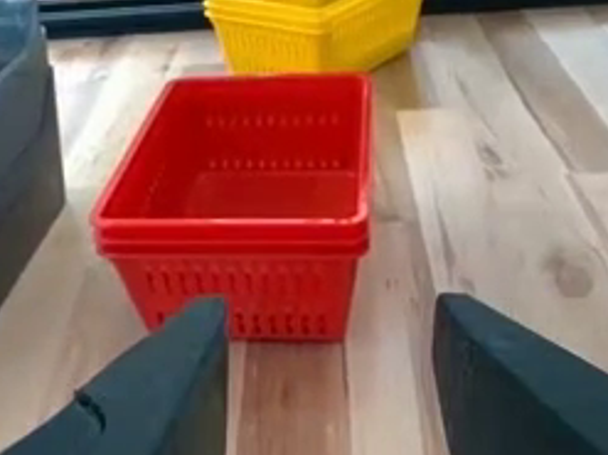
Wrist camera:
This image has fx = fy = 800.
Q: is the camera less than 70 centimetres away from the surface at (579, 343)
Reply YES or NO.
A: YES
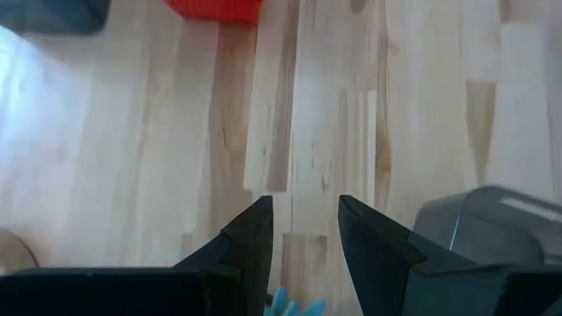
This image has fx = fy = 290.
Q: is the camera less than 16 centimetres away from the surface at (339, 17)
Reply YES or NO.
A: NO
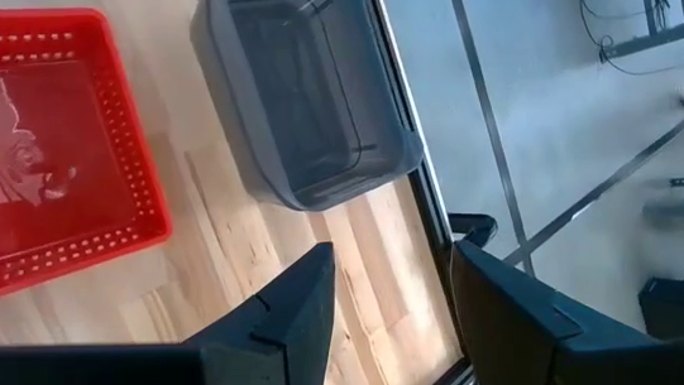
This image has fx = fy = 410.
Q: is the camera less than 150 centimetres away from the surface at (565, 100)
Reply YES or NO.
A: NO
